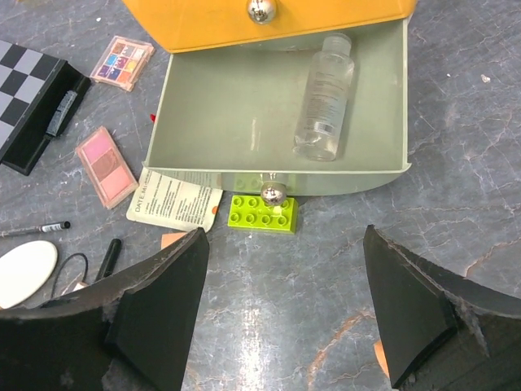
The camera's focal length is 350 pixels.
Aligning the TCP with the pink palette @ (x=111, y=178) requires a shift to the left.
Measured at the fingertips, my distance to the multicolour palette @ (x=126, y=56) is 44.3 cm.
